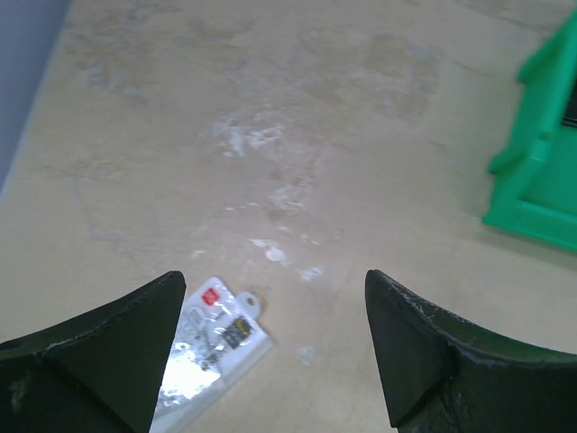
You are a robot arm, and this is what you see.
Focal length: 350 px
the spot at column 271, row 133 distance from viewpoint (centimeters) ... 33.3
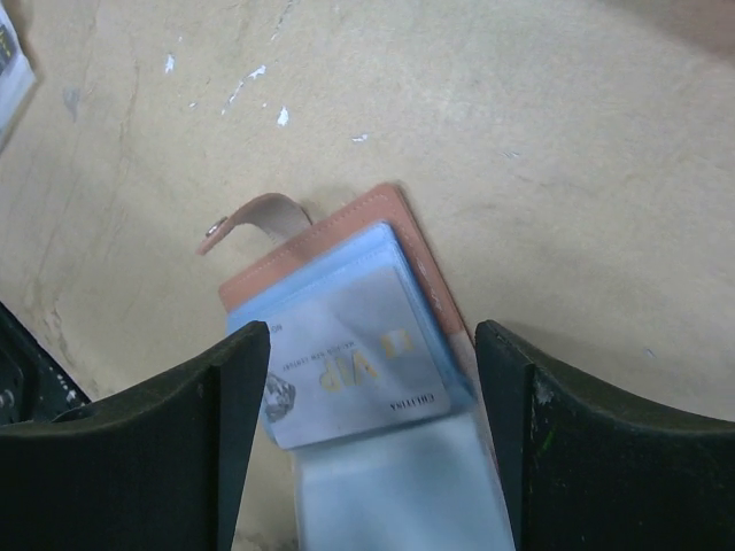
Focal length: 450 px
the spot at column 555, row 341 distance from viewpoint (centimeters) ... 14.3
